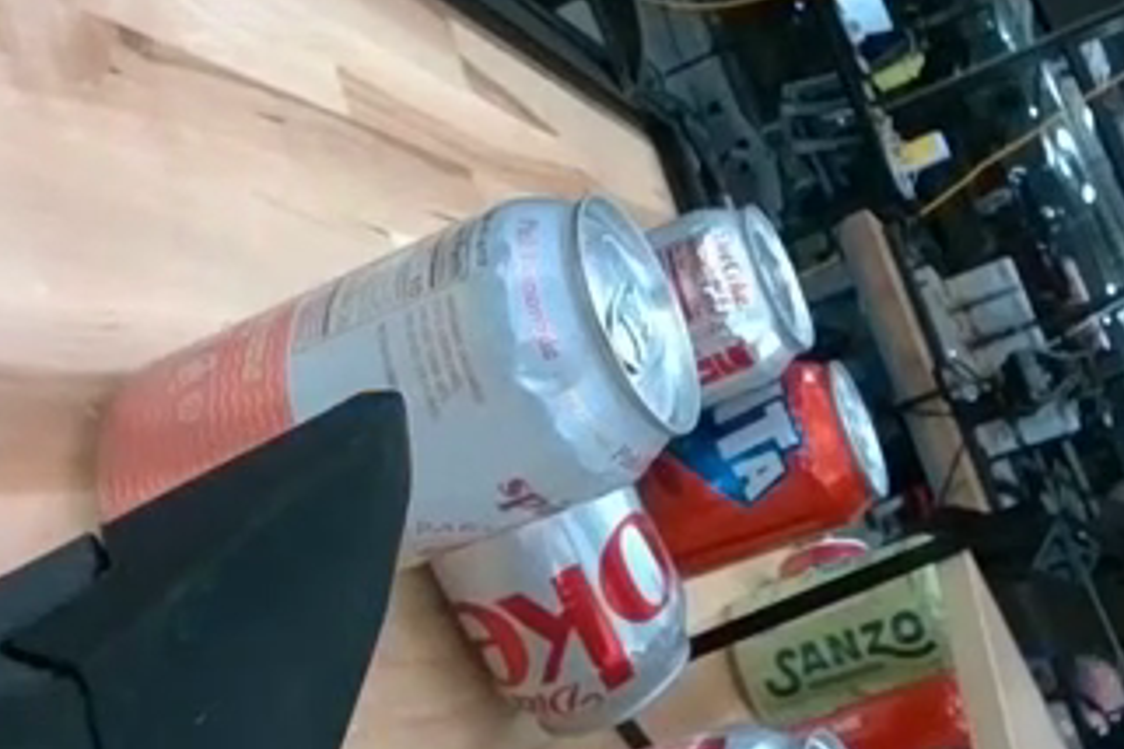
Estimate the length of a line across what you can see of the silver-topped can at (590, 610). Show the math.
Actual span ~ 6.3 cm
Endpoints: (486, 659), (676, 571)
Span in the image = sqrt((676 - 486)**2 + (659 - 571)**2) = 209 px
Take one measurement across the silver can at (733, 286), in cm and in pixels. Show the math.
Actual span ~ 6.2 cm
Endpoints: (709, 210), (766, 387)
Span in the image = sqrt((766 - 709)**2 + (387 - 210)**2) = 186 px
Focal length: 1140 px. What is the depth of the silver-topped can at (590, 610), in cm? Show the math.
Depth = focal length * actual span / span in the image = 1140 * 6.3 / 209 = 34.4 cm
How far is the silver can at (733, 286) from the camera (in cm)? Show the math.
Depth = focal length * actual span / span in the image = 1140 * 6.2 / 186 = 38.0 cm
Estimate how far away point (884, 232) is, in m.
2.002
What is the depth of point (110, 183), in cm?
28.5
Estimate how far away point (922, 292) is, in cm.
204.0
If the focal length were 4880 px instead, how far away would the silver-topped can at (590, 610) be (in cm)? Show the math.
Depth = focal length * actual span / span in the image = 4880 * 6.3 / 209 = 147.1 cm
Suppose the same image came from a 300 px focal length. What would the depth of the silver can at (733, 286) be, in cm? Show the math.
Depth = focal length * actual span / span in the image = 300 * 6.2 / 186 = 10.0 cm
